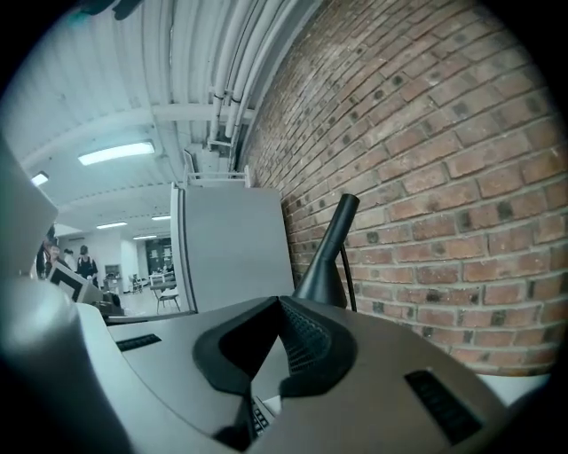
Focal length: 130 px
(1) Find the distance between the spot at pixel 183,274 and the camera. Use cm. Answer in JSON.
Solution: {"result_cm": 45.0}
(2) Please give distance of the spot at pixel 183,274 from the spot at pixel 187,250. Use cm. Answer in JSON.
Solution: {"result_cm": 9.9}
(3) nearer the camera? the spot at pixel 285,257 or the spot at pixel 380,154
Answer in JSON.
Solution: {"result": "spot at pixel 380,154"}
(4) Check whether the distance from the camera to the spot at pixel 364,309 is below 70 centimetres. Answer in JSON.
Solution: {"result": true}
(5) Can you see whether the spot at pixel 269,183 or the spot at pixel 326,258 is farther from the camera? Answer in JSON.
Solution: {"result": "spot at pixel 269,183"}
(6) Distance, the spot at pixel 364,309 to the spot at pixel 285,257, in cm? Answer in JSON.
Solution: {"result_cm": 41.6}
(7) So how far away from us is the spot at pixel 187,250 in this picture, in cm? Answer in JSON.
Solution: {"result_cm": 48.1}
